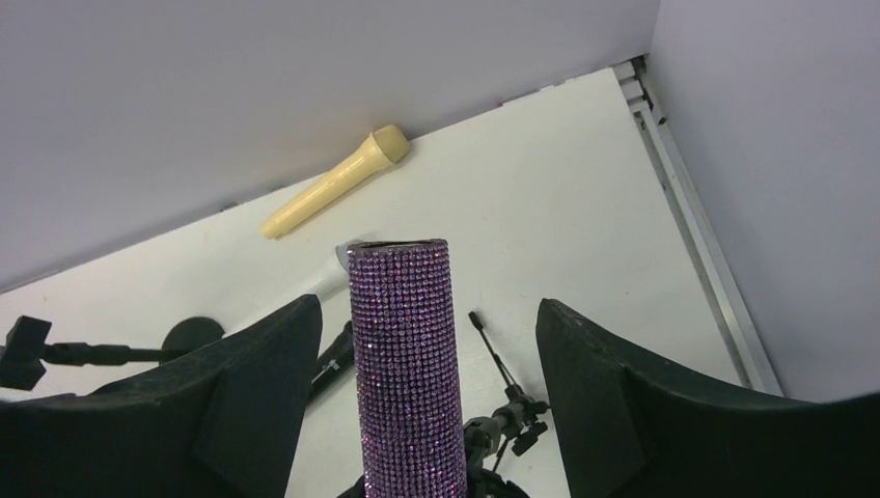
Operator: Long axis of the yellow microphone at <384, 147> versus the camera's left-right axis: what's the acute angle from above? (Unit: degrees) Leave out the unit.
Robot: 29
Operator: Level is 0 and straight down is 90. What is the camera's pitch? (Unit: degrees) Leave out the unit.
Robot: 68
